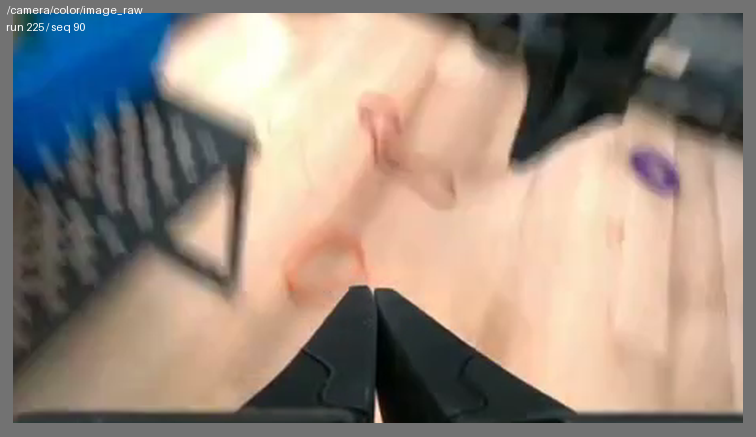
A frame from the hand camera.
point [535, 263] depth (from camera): 433 millimetres
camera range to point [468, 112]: 548 millimetres
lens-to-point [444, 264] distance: 407 millimetres
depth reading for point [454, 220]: 441 millimetres
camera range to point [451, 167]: 484 millimetres
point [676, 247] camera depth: 494 millimetres
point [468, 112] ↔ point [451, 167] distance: 95 millimetres
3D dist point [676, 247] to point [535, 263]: 156 millimetres
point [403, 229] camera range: 418 millimetres
